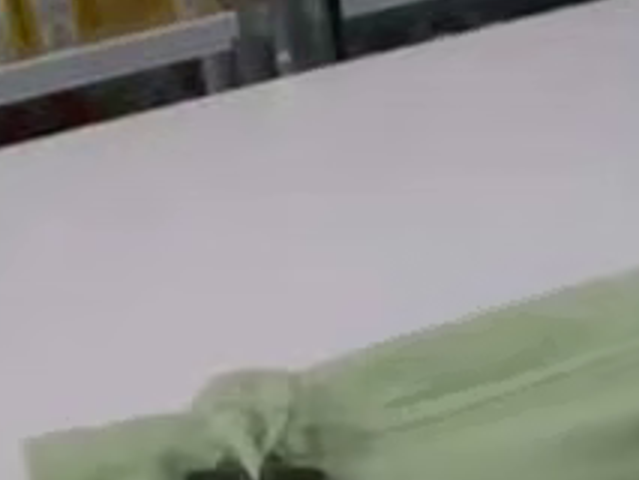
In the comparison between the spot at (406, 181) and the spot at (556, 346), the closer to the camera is the spot at (556, 346).
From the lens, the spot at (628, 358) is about 284 millimeters away.
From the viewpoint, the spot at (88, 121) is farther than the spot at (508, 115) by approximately 755 millimeters.
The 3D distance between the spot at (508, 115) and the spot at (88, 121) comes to 850 millimeters.
